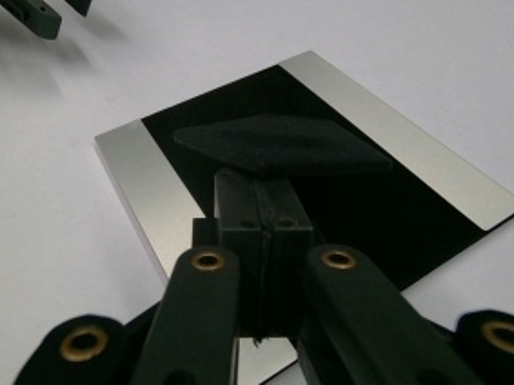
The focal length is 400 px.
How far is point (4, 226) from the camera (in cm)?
19.8
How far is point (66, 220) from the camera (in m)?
0.20
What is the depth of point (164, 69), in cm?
27.6
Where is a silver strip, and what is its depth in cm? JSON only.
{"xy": [482, 200], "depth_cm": 19.1}
